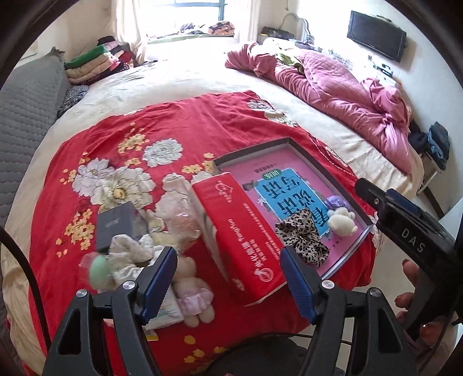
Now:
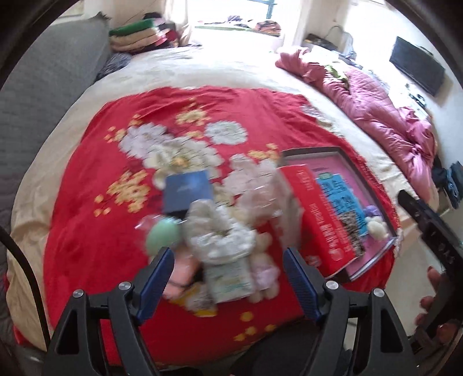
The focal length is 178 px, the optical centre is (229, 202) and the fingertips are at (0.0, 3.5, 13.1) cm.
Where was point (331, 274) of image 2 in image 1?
[259, 298]
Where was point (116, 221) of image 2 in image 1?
[72, 260]
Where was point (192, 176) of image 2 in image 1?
[118, 210]
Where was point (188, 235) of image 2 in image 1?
[112, 270]
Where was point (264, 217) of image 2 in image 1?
[185, 240]
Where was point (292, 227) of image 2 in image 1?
[214, 248]
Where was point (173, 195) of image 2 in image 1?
[103, 232]
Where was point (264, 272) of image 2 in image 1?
[194, 297]
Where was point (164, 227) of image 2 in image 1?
[98, 263]
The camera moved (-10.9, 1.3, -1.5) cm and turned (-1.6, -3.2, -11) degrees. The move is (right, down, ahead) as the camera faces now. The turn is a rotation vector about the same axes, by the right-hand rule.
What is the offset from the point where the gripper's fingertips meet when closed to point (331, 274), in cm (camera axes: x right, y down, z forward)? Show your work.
Same point in image 1: (259, 298)
Lens distortion: too large to triangulate
Depth by eye ≈ 18.8 cm
Right of the camera ≈ 13.0 cm
Down from the camera ≈ 9.2 cm
Offset = (right, down, depth) − fingertips = (13.0, 9.2, 18.8) − (0.0, 3.5, 13.1) = (13.0, 5.7, 5.7) cm
Between the fingers? no
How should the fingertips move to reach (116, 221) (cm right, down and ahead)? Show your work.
Same point in image 1: (72, 260)
Lens distortion: too large to triangulate
Depth by eye ≈ 26.9 cm
Right of the camera ≈ -20.2 cm
Down from the camera ≈ 3.4 cm
Offset = (right, down, depth) − fingertips = (-20.2, 3.4, 26.9) − (0.0, 3.5, 13.1) = (-20.2, -0.1, 13.8) cm
Between the fingers? no
